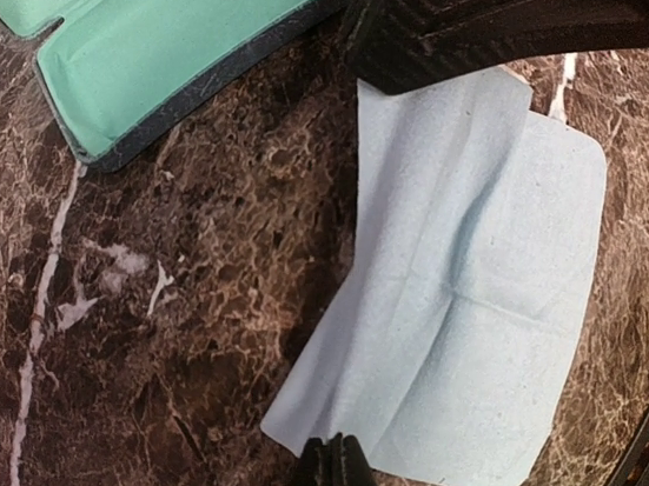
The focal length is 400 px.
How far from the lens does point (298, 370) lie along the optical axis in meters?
0.115

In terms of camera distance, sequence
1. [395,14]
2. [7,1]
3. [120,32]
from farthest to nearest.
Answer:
[120,32]
[7,1]
[395,14]

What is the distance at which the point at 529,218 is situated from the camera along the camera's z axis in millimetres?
123

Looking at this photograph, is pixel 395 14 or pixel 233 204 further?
pixel 233 204

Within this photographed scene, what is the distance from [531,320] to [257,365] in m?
0.089

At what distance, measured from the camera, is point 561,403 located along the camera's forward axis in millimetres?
116

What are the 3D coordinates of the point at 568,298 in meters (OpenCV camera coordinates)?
(0.083, 0.019, 0.119)

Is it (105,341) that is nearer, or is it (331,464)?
(331,464)

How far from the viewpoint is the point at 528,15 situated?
67 millimetres

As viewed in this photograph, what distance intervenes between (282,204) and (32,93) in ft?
0.403

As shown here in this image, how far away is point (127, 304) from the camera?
12.1 cm

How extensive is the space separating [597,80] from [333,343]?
0.481 ft

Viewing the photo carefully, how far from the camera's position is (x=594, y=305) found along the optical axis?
0.394 feet

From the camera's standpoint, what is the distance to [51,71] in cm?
12.0

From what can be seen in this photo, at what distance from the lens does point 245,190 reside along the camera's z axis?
0.126 m

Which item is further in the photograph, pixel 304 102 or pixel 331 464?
pixel 304 102

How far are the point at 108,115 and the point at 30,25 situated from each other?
0.053m

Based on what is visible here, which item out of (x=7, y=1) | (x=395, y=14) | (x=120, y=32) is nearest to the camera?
(x=395, y=14)

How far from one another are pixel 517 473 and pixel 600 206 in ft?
0.325

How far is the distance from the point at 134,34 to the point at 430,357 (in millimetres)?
159

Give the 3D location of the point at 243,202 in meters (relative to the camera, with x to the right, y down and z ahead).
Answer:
(-0.026, -0.013, 0.125)

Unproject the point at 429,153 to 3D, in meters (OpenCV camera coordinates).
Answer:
(0.030, -0.026, 0.112)

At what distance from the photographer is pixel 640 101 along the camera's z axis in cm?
13.0
